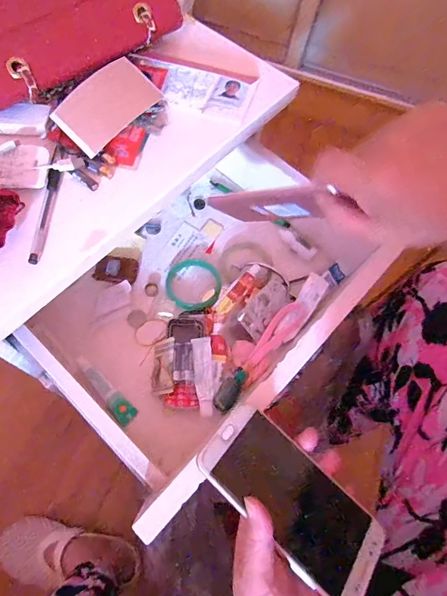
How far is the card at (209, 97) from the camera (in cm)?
43.8
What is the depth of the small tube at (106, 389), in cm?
45.8
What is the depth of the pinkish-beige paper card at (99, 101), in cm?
40.9
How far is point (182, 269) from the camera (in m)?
0.515
